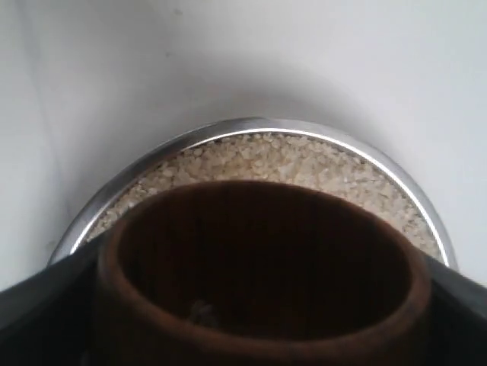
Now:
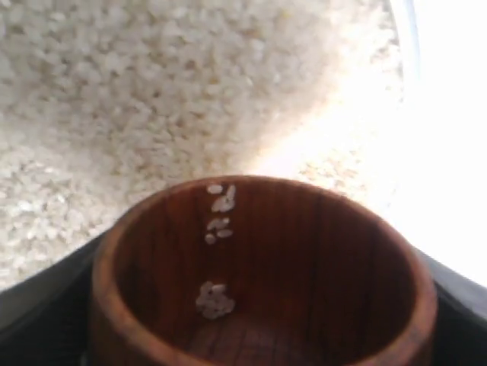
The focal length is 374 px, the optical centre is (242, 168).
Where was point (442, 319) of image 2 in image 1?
on the gripper
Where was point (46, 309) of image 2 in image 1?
on the gripper
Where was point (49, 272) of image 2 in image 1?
on the gripper
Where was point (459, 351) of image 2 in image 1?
on the gripper
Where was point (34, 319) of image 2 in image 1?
on the gripper
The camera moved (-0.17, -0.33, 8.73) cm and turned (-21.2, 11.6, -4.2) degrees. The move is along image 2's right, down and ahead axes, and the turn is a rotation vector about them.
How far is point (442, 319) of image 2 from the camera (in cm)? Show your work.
Same point in image 1: it moves with the camera, so can't triangulate
Depth: about 7.7 cm
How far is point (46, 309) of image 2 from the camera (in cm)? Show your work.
Same point in image 1: it moves with the camera, so can't triangulate
Depth: about 7.2 cm
